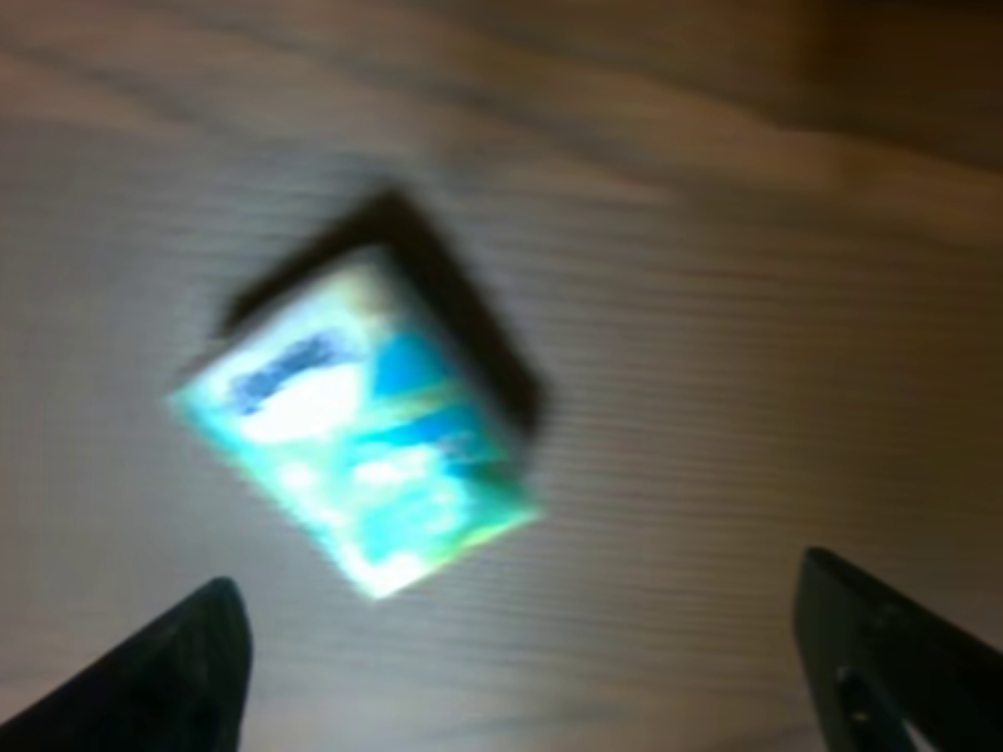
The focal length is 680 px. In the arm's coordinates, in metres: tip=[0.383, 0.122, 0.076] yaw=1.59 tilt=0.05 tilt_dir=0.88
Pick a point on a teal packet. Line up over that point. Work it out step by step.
Teal packet: at (338, 405)
Going straight down, the gripper lands at: (491, 358)
Offset right in the image ≈ -0.033 m
Offset up in the image ≈ 0.004 m
Image right, in the arm's axes = (cos(yaw), sin(yaw)) = (cos(1.59), sin(1.59)) = (-0.019, 1.000)
Image up, in the arm's axes = (-sin(yaw), cos(yaw)) = (-1.000, -0.019)
Move = offset right × image right + offset up × image up = -0.033 × (-0.019, 1.000) + 0.004 × (-1.000, -0.019) = (-0.003, -0.033) m
New position = tip + move = (0.383, 0.122) + (-0.003, -0.033) = (0.380, 0.089) m
Distance to move = √((-0.003)² + (-0.033)²) = 0.033 m
Lined up to begin with (within 0.02 m)? 0.033 ≥ 0.02, so no
